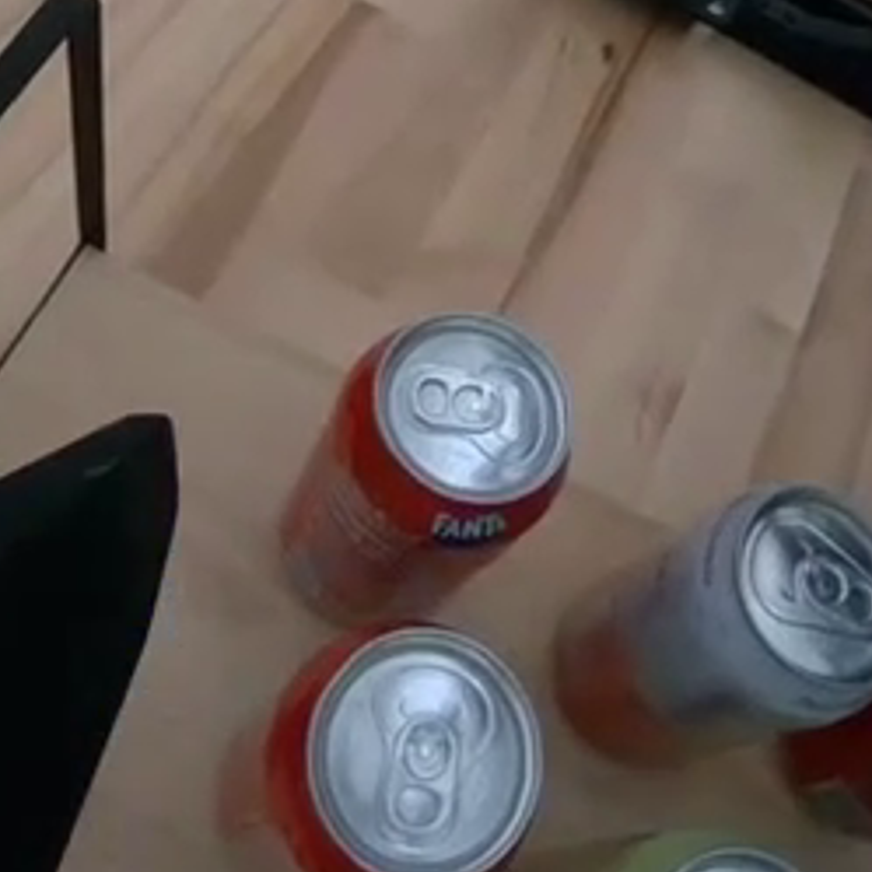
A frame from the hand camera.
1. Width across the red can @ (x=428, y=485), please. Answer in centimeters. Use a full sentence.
From the image, the width of the red can @ (x=428, y=485) is estimated at 6.0 cm.
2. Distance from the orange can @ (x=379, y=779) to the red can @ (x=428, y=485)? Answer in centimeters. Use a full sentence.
The Euclidean distance from the red can @ (x=428, y=485) to the orange can @ (x=379, y=779) measures 7.0 cm.
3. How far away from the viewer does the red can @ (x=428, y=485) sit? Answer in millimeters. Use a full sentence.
Looking through the camera, the red can @ (x=428, y=485) is about 287 mm away.
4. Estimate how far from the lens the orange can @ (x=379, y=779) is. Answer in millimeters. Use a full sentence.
The range from the camera to the orange can @ (x=379, y=779) is 249 mm.
